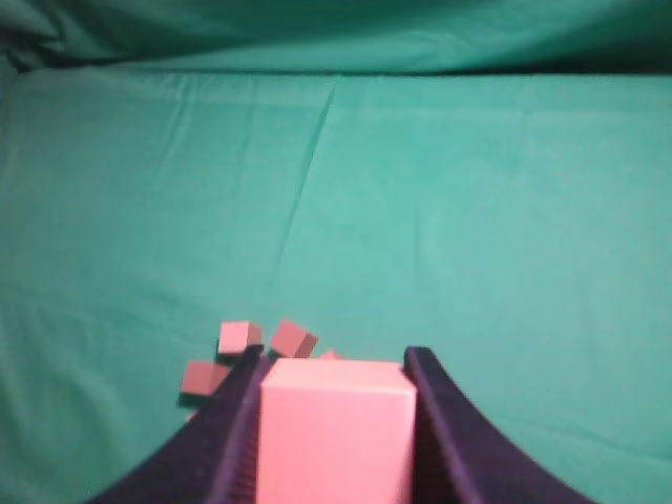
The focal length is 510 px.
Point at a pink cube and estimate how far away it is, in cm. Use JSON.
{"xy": [238, 335], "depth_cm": 51.2}
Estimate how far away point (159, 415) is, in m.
0.536
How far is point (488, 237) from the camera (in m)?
0.496
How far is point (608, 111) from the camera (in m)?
0.517
